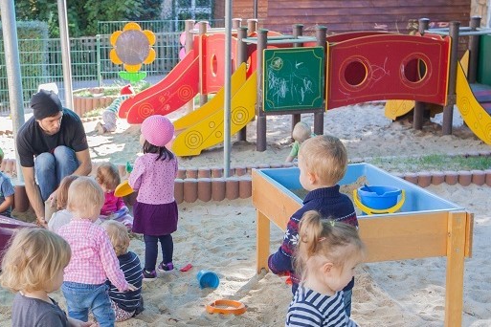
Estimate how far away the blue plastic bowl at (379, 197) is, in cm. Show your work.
Edge pixels: (357, 191), (401, 191)
Real size ≈ 21.6 cm
Size in pixels = 401 − 357 = 44 px
Focal length ≈ 830 px
Depth = focal length × real size ÷ size in pixels = 830 × 21.6 ÷ 44 = 407.5 cm
